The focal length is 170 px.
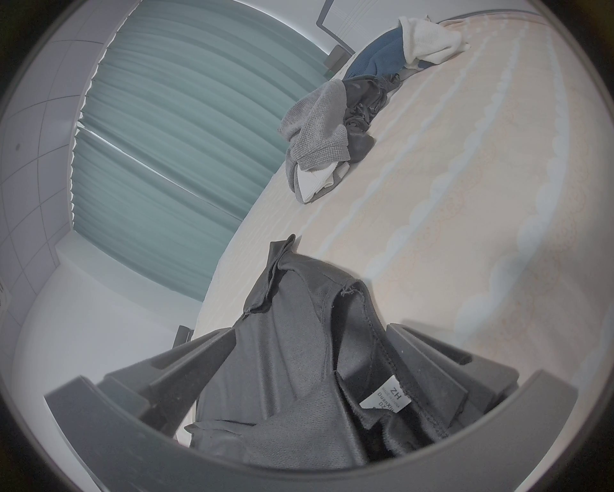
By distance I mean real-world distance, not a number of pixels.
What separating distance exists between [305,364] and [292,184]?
354 millimetres

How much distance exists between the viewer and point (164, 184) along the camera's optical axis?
4.068 feet

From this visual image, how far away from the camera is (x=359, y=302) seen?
0.122 metres

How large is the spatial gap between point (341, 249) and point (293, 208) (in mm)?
221

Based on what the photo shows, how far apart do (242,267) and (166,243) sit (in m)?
1.825

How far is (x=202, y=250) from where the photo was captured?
174.6cm

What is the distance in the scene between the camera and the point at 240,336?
0.265 meters

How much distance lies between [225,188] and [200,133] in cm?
53.6

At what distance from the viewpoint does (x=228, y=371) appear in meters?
0.244

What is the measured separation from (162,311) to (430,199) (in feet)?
9.222

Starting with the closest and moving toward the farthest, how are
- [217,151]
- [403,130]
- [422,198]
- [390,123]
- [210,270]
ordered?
[422,198]
[403,130]
[390,123]
[217,151]
[210,270]

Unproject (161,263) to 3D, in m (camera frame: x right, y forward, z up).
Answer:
(-1.914, 1.740, -0.224)

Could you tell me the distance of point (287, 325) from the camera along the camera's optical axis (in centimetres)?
18.0

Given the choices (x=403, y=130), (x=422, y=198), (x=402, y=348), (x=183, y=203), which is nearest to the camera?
(x=402, y=348)

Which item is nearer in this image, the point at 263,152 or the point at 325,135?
the point at 325,135

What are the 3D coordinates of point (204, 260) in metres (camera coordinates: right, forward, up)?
(-1.250, 1.834, -0.173)

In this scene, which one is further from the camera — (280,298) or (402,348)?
(280,298)

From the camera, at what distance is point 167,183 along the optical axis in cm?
124.0

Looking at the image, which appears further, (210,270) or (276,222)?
(210,270)

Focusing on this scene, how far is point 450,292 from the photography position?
7.7 cm

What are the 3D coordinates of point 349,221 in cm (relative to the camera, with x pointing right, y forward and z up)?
(4.9, 18.8, 2.9)

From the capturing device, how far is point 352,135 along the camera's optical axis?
214mm

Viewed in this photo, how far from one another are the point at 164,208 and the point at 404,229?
6.663 ft
